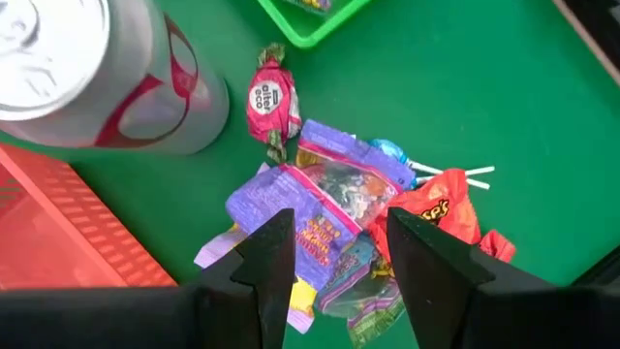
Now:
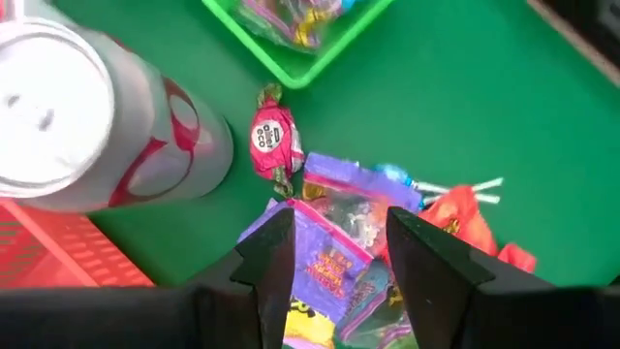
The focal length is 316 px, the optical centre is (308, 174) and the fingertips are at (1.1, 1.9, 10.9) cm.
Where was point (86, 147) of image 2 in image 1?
[76, 73]
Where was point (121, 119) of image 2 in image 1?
[116, 48]
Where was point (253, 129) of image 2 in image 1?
[251, 89]
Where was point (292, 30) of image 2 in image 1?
out of view
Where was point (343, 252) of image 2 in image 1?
[332, 221]
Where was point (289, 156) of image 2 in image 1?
[286, 121]
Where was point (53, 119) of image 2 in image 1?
[39, 35]
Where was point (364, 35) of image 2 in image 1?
[376, 1]
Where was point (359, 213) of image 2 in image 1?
[352, 185]
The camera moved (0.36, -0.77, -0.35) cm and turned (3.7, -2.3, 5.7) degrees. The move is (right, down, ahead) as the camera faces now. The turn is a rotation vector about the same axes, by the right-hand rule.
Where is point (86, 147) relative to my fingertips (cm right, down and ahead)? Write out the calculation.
Match in image 1: (76, 73)
Lens distortion: small
With the camera's turn undone = (76, 73) rotated by (-3.7, 2.3, -5.7) degrees = (91, 119)
Disparity in y = 119 - 147 = -28 px
Pixels from centre = 119 - 174 = -55 px
Depth = (focal length * move down - pixels from centre * move ahead) / disparity = (316 * (-0.77) - (-55) * (-0.35)) / (-28) = (-243.32 - 19.25) / (-28) = -262.57 / (-28) = 9.4 cm
Right of the camera = (x - centre x) * depth / focal length = (86 - 308) * 9.4 / 316 = -6.6 cm
Down from the camera = (y - centre y) * depth / focal length = (147 - 174) * 9.4 / 316 = -0.8 cm
Offset = (right, down, depth) - fingertips = (-6.6, -0.8, 9.4) - (1.1, 1.9, 10.9) = (-7.7, -2.7, -1.5) cm
Between the fingers? no
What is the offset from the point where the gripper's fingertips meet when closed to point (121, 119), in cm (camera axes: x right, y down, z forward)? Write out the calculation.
Match in image 1: (116, 48)
Lens distortion: small
With the camera's turn undone = (116, 48) rotated by (-3.7, 2.3, -5.7) degrees = (127, 92)
Disparity in y = 92 - 119 = -27 px
Pixels from centre = 92 - 174 = -82 px
Depth = (focal length * move down - pixels from centre * move ahead) / disparity = (316 * (-0.77) - (-82) * (-0.35)) / (-27) = (-243.32 - 28.7) / (-27) = -272.02 / (-27) = 10.1 cm
Right of the camera = (x - centre x) * depth / focal length = (121 - 308) * 10.1 / 316 = -6.0 cm
Down from the camera = (y - centre y) * depth / focal length = (119 - 174) * 10.1 / 316 = -1.8 cm
Offset = (right, down, depth) - fingertips = (-6.0, -1.8, 10.1) - (1.1, 1.9, 10.9) = (-7.1, -3.7, -0.8) cm
Between the fingers? no
